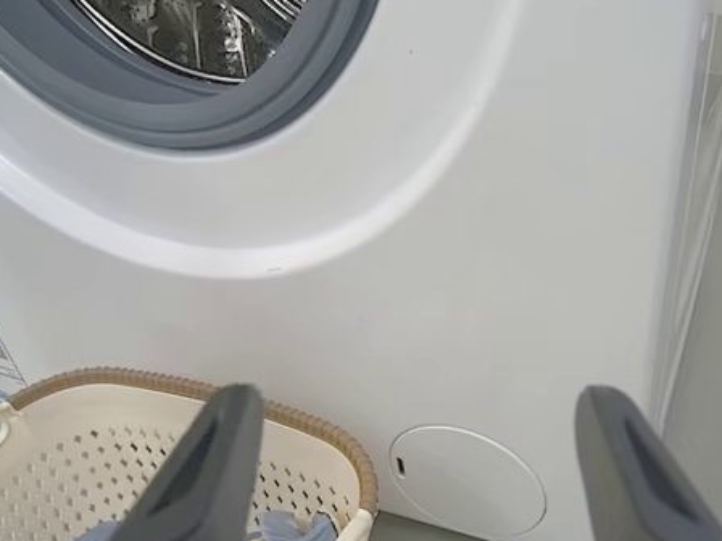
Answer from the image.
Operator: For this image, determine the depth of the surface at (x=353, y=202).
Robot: Approx. 429 mm.
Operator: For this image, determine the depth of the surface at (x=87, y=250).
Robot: Approx. 529 mm.
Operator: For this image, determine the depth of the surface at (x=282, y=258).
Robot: Approx. 467 mm.
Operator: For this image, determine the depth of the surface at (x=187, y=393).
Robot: Approx. 541 mm.
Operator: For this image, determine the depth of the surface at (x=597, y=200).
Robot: Approx. 347 mm.
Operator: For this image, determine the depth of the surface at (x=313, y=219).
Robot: Approx. 450 mm.
